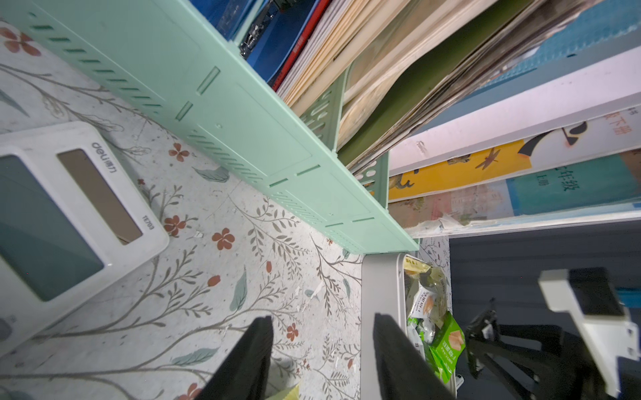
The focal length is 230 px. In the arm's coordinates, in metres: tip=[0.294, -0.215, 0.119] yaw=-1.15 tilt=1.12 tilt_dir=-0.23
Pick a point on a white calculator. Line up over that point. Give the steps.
White calculator: at (69, 208)
Spot straight below the gripper: (203, 308)
Gap right in the picture ≈ -0.077 m
Gap up in the picture ≈ 0.050 m
Picture right, in the arm's axes = (cos(yaw), sin(yaw)) = (cos(-1.15), sin(-1.15)) = (0.408, -0.913)
Picture up, in the arm's axes = (-sin(yaw), cos(yaw)) = (0.913, 0.408)
Move = gap right × picture right + gap up × picture up = -0.077 × (0.408, -0.913) + 0.050 × (0.913, 0.408) = (0.014, 0.091) m
Target = tip + move = (0.294, -0.215) + (0.014, 0.091) = (0.308, -0.124) m
Length of the move = √(0.014² + 0.091²) = 0.092 m
Lined up before moving (within 0.02 m)? 0.092 ≥ 0.02, so no
